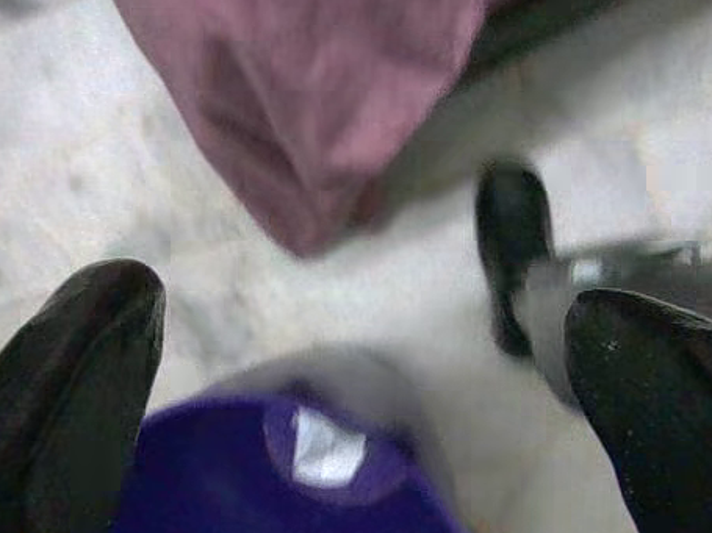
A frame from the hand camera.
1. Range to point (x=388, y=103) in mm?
The depth is 260 millimeters.
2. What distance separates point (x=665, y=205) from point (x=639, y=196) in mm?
Just about 26 millimeters.
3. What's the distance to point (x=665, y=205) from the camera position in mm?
613 millimeters.
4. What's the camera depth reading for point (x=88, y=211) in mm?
It's roughly 660 millimeters from the lens.
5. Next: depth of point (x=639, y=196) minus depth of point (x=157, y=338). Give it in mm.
514 millimeters.
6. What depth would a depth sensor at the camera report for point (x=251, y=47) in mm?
236 millimeters.
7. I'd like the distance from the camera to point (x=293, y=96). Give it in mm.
Maybe 256 millimeters.
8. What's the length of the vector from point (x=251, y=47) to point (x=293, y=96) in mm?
Looks like 28 millimeters.
